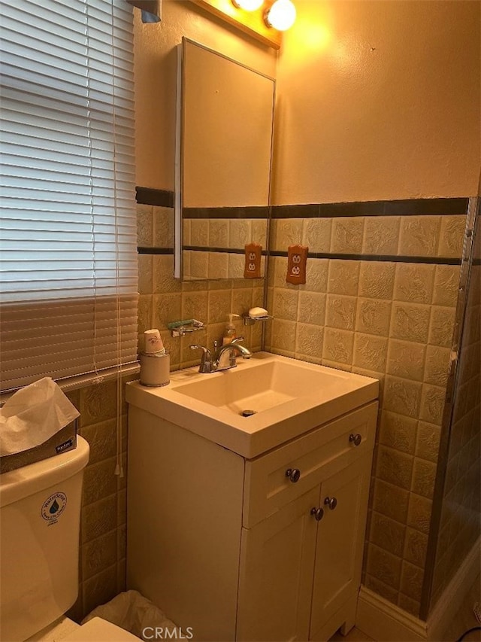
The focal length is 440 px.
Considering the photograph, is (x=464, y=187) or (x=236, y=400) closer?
(x=464, y=187)

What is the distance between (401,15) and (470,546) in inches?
76.8

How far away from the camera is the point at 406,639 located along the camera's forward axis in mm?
1482

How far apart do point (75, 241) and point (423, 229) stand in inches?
40.1

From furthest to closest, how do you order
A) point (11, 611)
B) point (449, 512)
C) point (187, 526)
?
1. point (449, 512)
2. point (187, 526)
3. point (11, 611)

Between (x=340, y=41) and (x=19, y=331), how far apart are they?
1354 mm

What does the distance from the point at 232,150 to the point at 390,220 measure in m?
0.61

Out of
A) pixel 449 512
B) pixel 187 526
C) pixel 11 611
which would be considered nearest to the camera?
pixel 11 611

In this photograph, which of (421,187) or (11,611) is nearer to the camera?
(11,611)

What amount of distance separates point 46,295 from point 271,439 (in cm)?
68

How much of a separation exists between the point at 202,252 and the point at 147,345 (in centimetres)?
39

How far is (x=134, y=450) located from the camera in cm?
139

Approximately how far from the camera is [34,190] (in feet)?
3.57

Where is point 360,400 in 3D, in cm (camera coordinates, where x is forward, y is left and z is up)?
(140, -38, -25)

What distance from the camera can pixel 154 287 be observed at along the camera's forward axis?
1401mm

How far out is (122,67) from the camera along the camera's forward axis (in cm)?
122

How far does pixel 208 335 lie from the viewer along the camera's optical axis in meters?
1.60

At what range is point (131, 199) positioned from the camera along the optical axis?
1288 mm

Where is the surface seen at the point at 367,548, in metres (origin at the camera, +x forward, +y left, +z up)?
(1.58, -0.46, -0.81)

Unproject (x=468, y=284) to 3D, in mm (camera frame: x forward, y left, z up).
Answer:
(1299, -671, 106)

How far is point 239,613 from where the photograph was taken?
113cm

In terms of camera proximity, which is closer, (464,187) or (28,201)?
(28,201)

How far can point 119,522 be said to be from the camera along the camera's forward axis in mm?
1431
